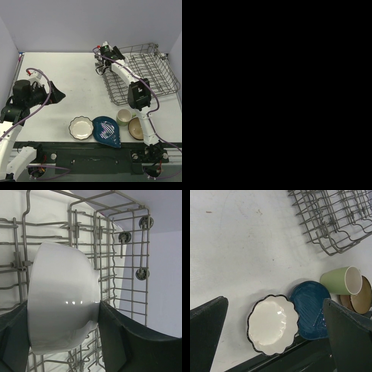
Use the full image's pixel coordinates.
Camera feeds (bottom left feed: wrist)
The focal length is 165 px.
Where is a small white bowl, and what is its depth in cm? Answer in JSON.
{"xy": [60, 292], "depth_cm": 11.4}
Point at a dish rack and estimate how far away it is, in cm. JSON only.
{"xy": [19, 262], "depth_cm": 23.4}
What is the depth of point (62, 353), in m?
0.322
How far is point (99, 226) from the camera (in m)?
0.375
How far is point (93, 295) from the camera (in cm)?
12.4
